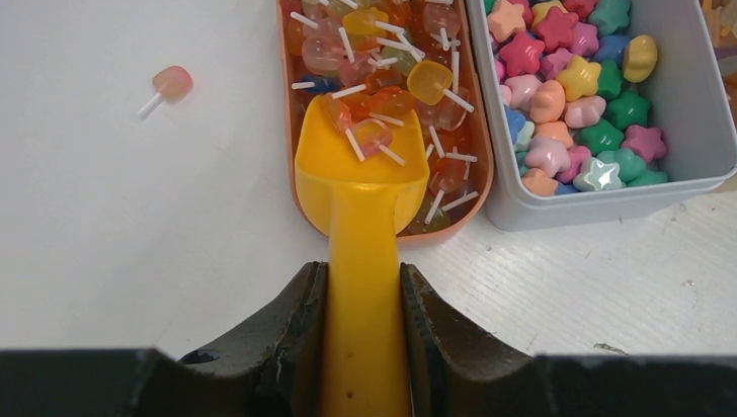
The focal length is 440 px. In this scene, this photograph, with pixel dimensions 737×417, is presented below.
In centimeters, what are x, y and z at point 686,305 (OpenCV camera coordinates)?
(17.1, 5.2, 23.1)

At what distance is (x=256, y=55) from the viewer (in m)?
0.293

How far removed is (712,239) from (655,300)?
47mm

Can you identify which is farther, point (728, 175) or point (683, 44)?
point (683, 44)

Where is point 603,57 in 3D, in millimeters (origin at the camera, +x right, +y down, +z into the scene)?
(136, -88, 255)

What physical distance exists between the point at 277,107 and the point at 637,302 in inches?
9.37

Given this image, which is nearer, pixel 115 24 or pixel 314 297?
pixel 314 297

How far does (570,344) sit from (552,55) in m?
0.163

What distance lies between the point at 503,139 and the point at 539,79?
3.26 inches

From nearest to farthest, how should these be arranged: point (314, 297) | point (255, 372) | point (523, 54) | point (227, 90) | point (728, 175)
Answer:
point (255, 372), point (314, 297), point (728, 175), point (523, 54), point (227, 90)

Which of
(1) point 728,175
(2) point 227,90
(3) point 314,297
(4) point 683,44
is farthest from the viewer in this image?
(2) point 227,90

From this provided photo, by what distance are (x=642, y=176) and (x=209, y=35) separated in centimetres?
28.2

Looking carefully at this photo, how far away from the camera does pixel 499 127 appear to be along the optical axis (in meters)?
0.206

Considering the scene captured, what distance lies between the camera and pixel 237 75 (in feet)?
0.953

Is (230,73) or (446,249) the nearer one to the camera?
(446,249)

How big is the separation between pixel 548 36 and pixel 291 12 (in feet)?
0.481

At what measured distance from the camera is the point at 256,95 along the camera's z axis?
285 mm

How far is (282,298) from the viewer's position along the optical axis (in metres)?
0.109

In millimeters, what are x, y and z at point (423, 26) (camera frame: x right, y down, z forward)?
(30, -99, 241)

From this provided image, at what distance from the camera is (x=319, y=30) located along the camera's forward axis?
9.57 inches

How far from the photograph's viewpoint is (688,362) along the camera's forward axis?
33 mm

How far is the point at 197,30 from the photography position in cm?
30.2

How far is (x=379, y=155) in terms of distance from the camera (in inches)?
7.52
